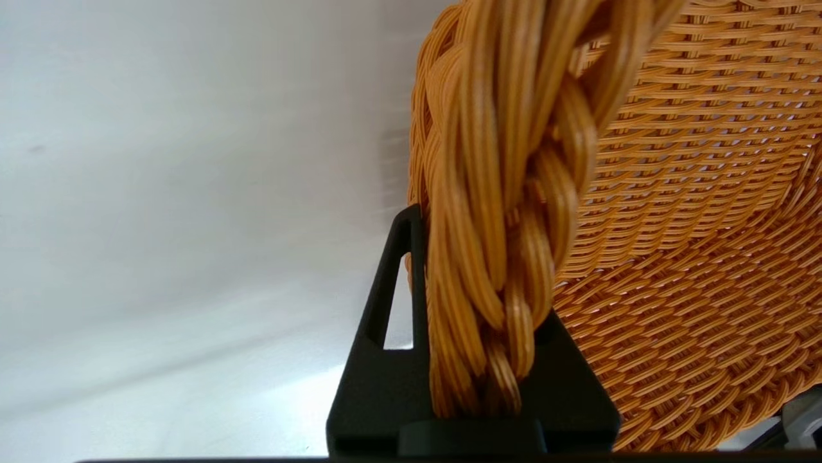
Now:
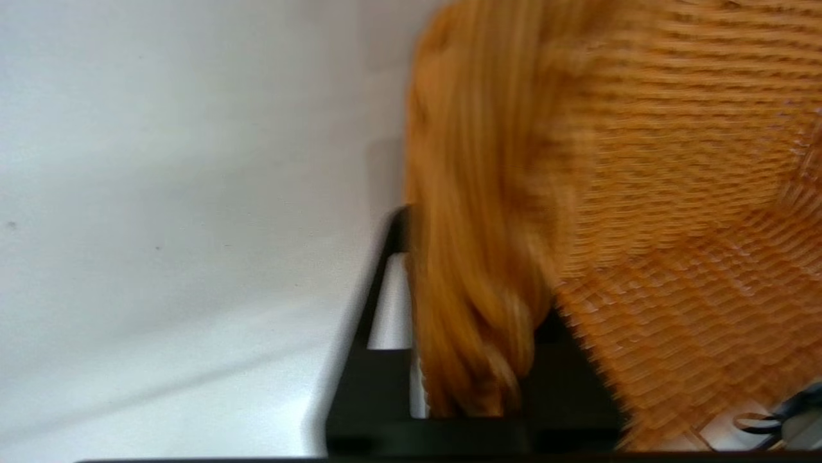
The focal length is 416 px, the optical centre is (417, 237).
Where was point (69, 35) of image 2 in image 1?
out of view
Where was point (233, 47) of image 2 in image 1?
out of view
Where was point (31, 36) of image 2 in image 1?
out of view
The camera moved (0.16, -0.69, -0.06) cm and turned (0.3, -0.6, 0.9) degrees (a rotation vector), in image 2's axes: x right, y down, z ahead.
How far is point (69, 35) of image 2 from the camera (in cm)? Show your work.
Same point in image 1: out of view, so can't triangulate
Depth by eye ≈ 9.5 cm
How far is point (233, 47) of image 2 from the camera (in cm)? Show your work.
Same point in image 1: out of view, so can't triangulate
Depth by eye ≈ 11.0 cm
